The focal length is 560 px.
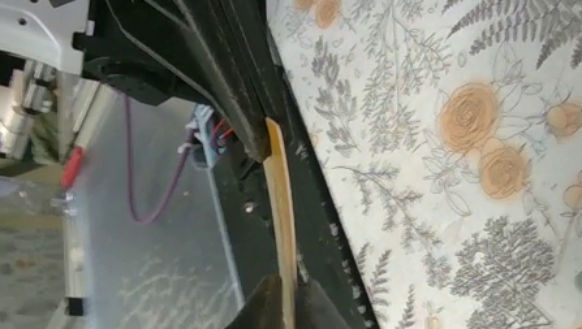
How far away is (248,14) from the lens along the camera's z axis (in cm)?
14.3

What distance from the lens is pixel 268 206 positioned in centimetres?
45.2

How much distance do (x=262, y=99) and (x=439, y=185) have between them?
0.661 ft

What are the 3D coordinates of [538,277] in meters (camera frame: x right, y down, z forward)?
(0.118, 0.054, 0.263)

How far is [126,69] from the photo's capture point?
437 mm

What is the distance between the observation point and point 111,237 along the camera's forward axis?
757 mm

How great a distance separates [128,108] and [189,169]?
0.25 metres

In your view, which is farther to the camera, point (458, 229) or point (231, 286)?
point (231, 286)

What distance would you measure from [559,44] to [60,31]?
32.5 centimetres

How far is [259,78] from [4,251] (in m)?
2.42

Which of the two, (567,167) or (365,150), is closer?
(567,167)

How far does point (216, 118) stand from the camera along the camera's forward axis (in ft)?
1.84

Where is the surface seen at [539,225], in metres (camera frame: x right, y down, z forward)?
(0.119, 0.030, 0.268)

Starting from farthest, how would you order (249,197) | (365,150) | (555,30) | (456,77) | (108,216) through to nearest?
(108,216), (249,197), (365,150), (456,77), (555,30)

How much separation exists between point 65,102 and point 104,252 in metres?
0.47

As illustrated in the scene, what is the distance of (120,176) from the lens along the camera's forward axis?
30.46 inches

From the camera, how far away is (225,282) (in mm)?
488

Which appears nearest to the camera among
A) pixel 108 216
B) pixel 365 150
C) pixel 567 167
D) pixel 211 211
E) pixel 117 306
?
pixel 567 167

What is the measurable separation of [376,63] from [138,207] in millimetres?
409

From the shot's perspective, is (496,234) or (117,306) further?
(117,306)

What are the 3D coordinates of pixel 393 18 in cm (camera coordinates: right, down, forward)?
(6.8, -9.6, 38.3)

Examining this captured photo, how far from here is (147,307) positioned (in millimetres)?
619

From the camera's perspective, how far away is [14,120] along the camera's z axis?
1.37 metres
